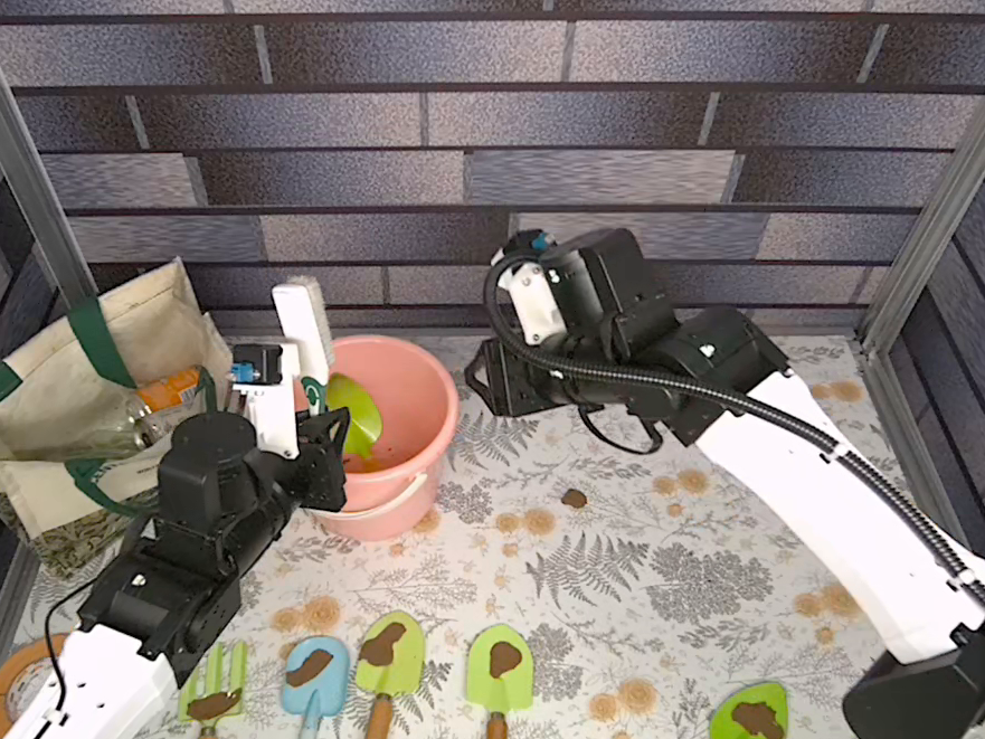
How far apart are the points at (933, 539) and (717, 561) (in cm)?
54.0
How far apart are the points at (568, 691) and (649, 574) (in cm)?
18.3
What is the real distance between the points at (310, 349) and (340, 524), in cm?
36.5
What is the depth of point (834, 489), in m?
0.48
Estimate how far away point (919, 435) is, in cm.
118.2
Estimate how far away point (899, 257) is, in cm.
115.7
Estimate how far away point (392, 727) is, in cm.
86.7
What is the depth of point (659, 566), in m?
0.99
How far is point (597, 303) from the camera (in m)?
0.56
